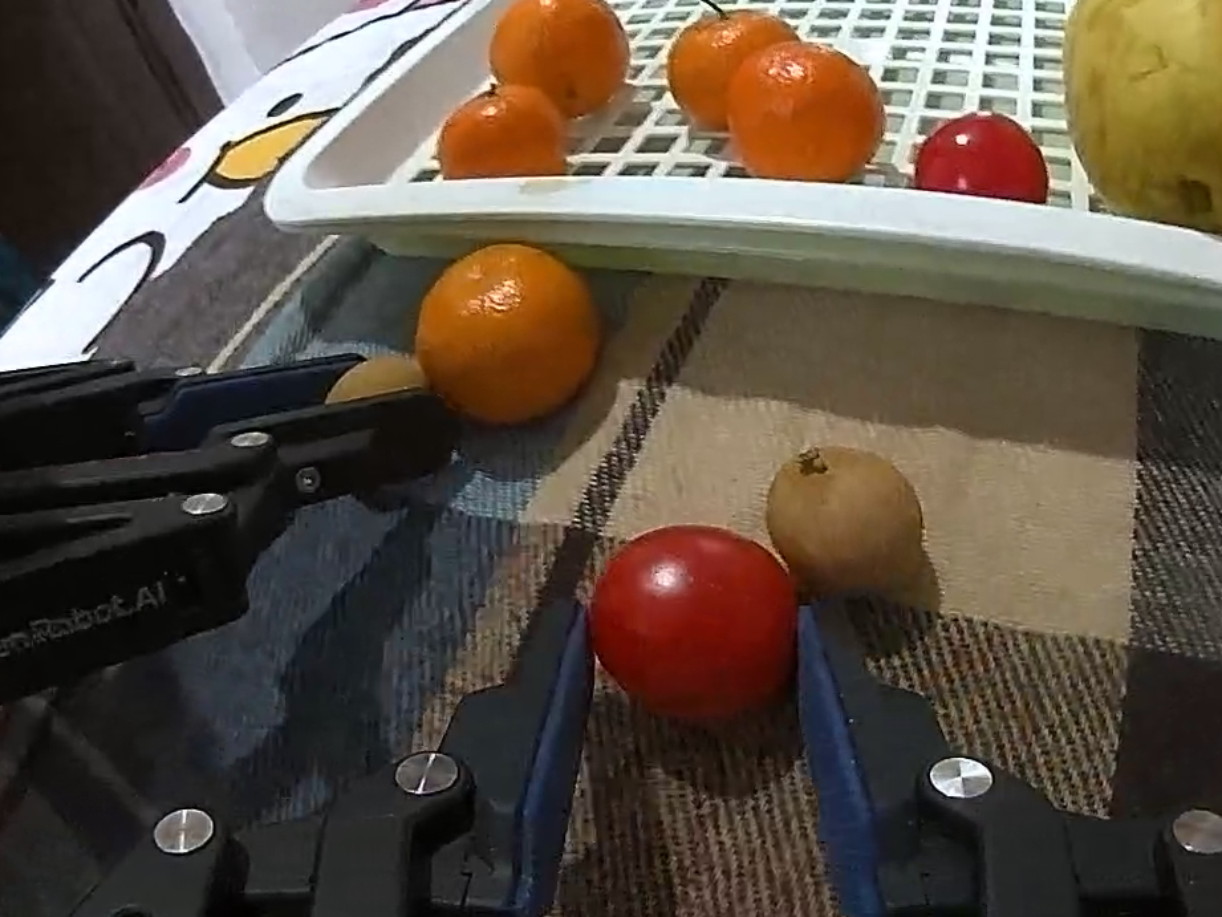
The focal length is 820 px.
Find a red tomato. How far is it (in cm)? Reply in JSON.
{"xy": [693, 623], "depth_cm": 11.0}
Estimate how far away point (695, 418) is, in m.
0.168
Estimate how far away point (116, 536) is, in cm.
9.4
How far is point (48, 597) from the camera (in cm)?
8.4
